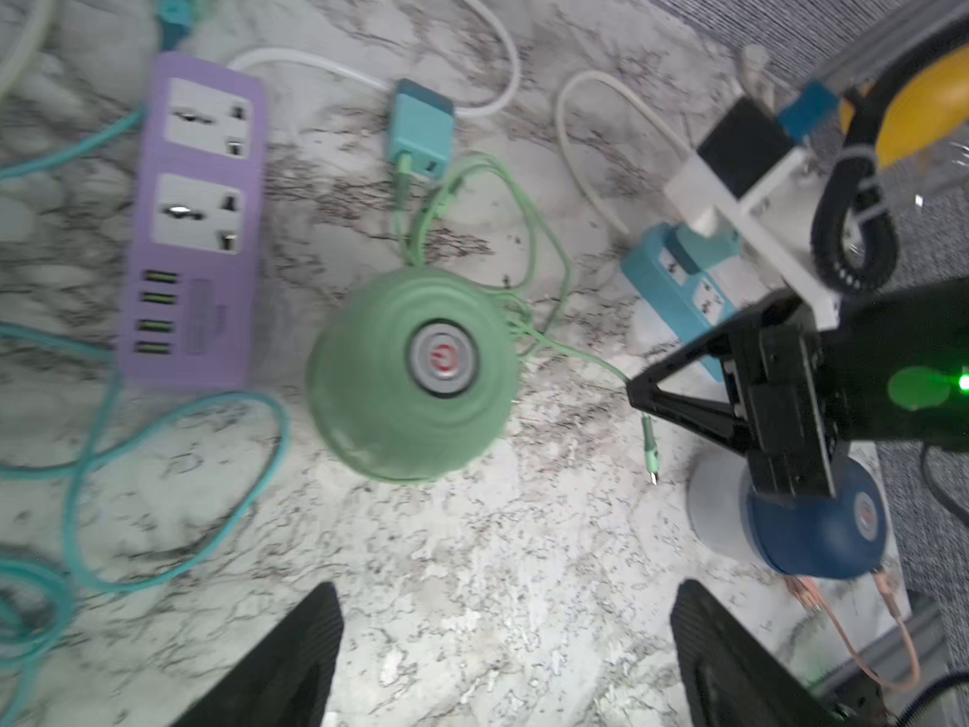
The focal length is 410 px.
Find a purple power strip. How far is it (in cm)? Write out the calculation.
Position in the image: (194, 219)
Edges: (181, 391), (208, 62)
Size in pixels = sqrt((208 - 181)^2 + (391 - 62)^2) = 330 px
True size ≈ 15.3 cm
Distance from the camera = focal length * true size / size in pixels = 410 * 15.3 / 330 = 19.0 cm
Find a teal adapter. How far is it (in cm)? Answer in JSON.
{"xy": [418, 131], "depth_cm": 26.1}
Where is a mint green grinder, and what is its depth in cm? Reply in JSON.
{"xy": [409, 389], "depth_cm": 14.2}
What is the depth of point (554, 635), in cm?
27.6
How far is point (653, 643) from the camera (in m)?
0.314
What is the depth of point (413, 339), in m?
0.145
